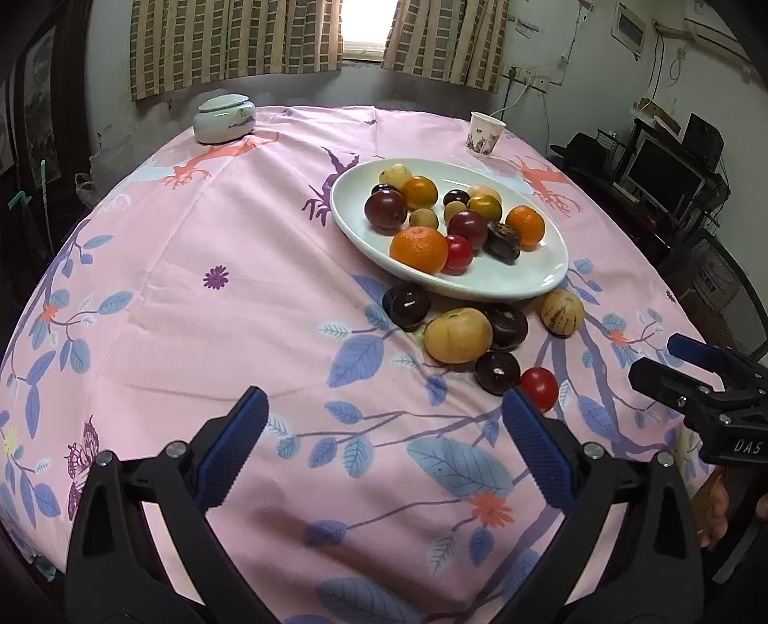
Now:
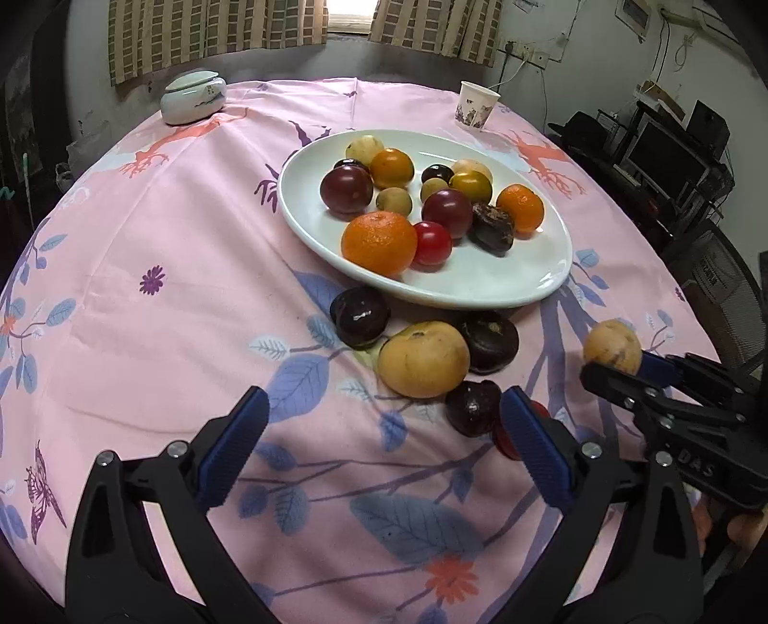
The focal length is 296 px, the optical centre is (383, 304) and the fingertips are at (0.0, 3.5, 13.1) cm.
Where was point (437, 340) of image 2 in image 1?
[469, 317]
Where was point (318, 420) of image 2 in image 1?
[377, 383]
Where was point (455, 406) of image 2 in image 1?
[483, 372]
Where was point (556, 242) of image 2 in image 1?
[555, 252]
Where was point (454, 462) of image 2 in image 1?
[485, 414]
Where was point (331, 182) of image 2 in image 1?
[375, 203]
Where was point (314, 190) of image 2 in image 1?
[357, 209]
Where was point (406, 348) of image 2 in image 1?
[447, 322]
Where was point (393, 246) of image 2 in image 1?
[433, 251]
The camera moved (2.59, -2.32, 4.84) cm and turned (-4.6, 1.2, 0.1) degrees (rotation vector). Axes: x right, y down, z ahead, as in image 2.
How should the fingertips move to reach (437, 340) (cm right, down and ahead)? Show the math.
Match in image 1: (469, 317)
Lens distortion: small
Corrected for the turn = (469, 317) rotated by (4.6, -1.2, -0.1) degrees = (462, 293)
Parallax in y = 293 - 340 = -47 px
Pixels from centre = 293 - 304 = -11 px
Depth = (focal length × move down - pixels from centre × move ahead) / parallax = (296 × (-2.32) - (-11) × 4.84) / (-47) = (-686.72 - (-53.24)) / (-47) = -633.48 / (-47) = 13.5 cm
Right of the camera = (x - centre x) × depth / focal length = (437 - 383) × 13.5 / 296 = 2.5 cm
Down from the camera = (y - centre y) × depth / focal length = (340 - 304) × 13.5 / 296 = 1.6 cm
Offset = (right, down, depth) - fingertips = (2.5, 1.6, 13.5) - (0.0, 3.5, 13.1) = (2.5, -1.9, 0.4) cm
Between the fingers? maybe
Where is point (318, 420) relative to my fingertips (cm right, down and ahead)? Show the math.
Match in image 1: (377, 383)
Lens distortion: too large to triangulate
Depth ≈ 13.9 cm
Right of the camera ≈ -3.3 cm
Down from the camera ≈ 5.9 cm
Offset = (right, down, depth) - fingertips = (-3.3, 5.9, 13.9) - (0.0, 3.5, 13.1) = (-3.3, 2.4, 0.8) cm
Between the fingers? no
